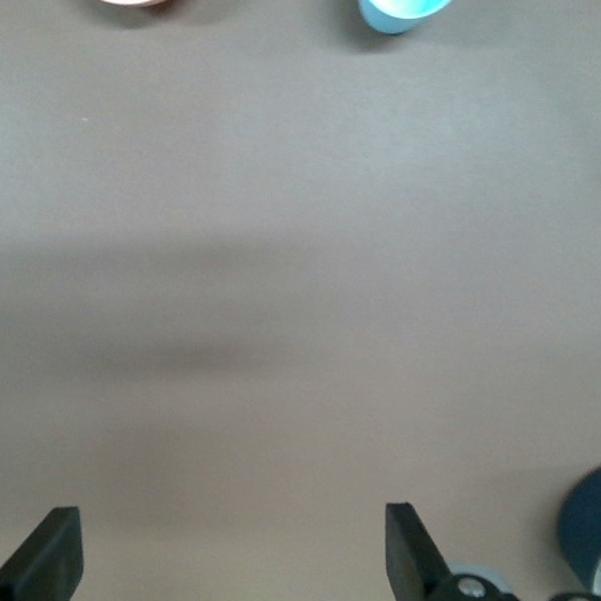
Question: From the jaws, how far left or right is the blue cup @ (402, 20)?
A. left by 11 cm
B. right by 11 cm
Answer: B

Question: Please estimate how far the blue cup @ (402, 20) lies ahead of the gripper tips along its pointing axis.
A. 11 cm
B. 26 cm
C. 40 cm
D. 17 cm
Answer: B

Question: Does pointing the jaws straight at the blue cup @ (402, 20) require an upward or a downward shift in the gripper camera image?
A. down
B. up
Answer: B

